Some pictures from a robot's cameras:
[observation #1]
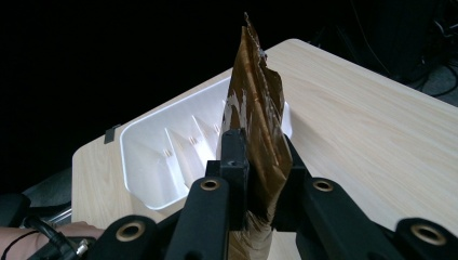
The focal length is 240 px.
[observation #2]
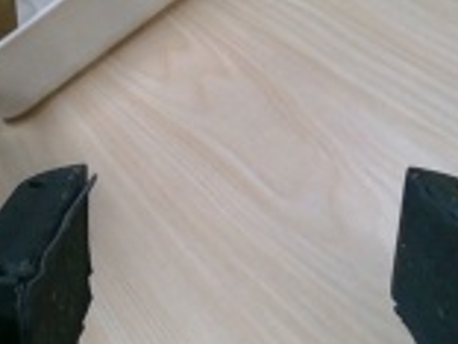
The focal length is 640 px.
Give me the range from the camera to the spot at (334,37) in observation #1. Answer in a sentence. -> Seen from the camera, the spot at (334,37) in observation #1 lies at a depth of 1.363 m.
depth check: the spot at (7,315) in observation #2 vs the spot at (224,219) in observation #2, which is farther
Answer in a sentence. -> Between the spot at (7,315) in observation #2 and the spot at (224,219) in observation #2, the more distant from the lens is the spot at (224,219) in observation #2.
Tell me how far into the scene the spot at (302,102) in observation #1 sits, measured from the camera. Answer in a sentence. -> The camera is separated from the spot at (302,102) in observation #1 by 0.440 m.
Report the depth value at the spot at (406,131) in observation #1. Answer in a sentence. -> The camera depth at the spot at (406,131) in observation #1 is 0.342 m.
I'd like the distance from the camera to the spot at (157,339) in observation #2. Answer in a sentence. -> The range from the camera to the spot at (157,339) in observation #2 is 0.244 m.
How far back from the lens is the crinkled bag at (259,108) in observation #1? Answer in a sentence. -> The crinkled bag at (259,108) in observation #1 lies at roughly 0.077 m from the camera.
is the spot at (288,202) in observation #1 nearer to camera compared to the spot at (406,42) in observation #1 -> yep
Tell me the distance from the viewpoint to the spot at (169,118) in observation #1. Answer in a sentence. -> The distance from the camera to the spot at (169,118) in observation #1 is 0.386 m.
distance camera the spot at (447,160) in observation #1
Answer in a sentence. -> The camera sees the spot at (447,160) in observation #1 at a depth of 0.300 m.
